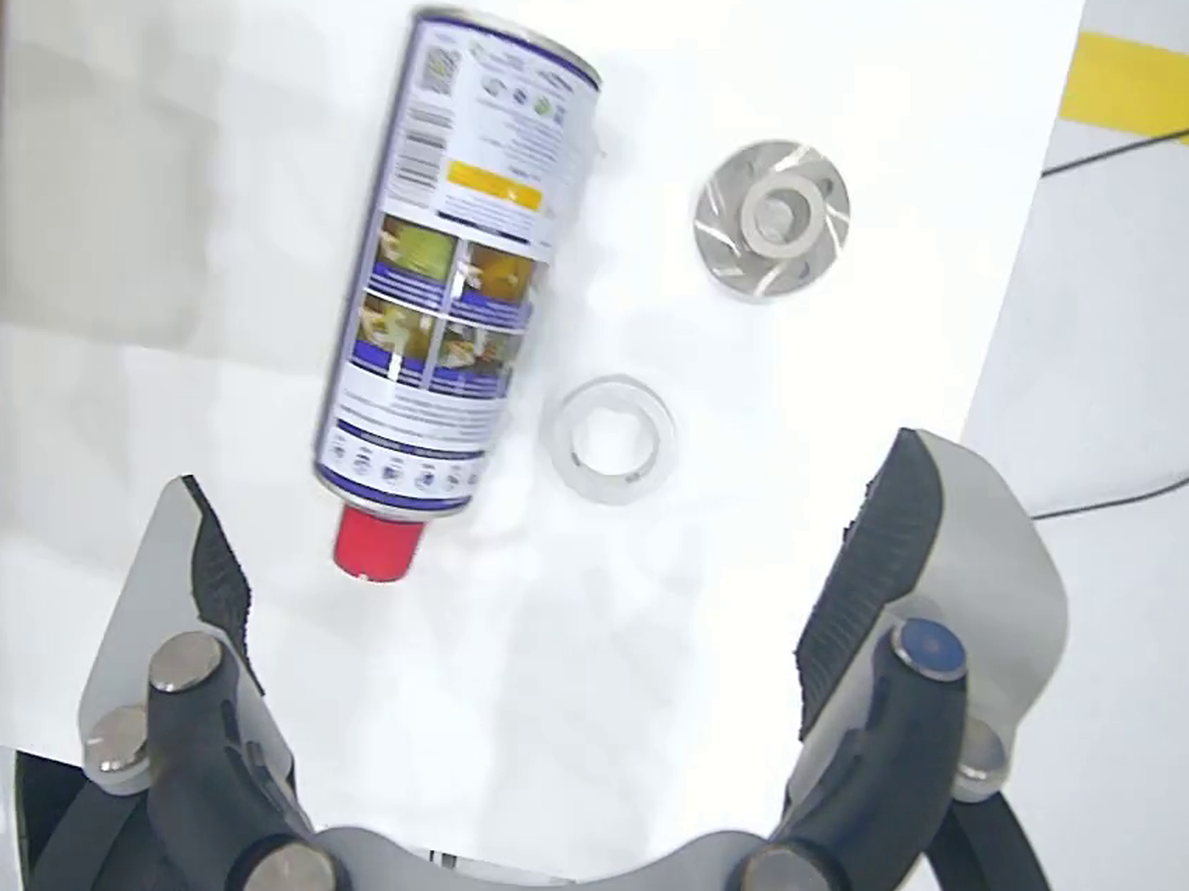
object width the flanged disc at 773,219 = 6.0 cm.
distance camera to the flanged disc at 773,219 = 27.0 cm.
